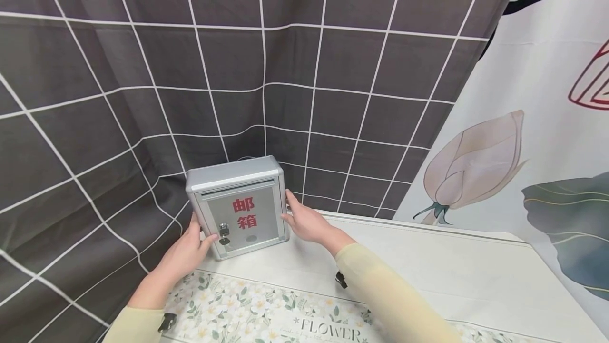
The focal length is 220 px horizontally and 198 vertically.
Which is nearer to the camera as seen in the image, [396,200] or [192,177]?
[192,177]

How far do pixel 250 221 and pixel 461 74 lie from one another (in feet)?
1.927

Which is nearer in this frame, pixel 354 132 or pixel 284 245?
pixel 354 132

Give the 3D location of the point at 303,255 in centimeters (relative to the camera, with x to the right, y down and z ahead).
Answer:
(0.6, 26.3, 62.9)

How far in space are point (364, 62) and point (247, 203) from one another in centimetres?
42.7

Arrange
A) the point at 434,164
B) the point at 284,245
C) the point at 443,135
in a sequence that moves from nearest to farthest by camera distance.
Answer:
the point at 443,135, the point at 434,164, the point at 284,245

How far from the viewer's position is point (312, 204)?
30.17 inches

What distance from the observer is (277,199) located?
56.7 centimetres

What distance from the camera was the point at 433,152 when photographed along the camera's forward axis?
0.566 metres

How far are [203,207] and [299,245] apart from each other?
30.9cm

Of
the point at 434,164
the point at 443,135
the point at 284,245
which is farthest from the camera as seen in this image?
the point at 284,245

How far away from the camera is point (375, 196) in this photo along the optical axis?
0.688 m

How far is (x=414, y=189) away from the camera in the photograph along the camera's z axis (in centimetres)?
64.3

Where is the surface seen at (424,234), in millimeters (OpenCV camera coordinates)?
(380, 215, 690)

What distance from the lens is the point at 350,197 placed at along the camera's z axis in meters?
0.710

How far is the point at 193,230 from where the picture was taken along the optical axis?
1.666 ft

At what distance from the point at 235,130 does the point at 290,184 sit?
0.858 ft

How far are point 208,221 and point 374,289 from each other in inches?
14.94

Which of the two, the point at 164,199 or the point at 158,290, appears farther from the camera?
the point at 164,199

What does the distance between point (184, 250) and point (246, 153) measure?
30.3cm

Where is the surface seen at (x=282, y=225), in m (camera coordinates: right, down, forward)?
(-0.053, 0.168, 0.626)

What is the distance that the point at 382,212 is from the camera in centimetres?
73.0

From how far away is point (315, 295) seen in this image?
1.744 ft
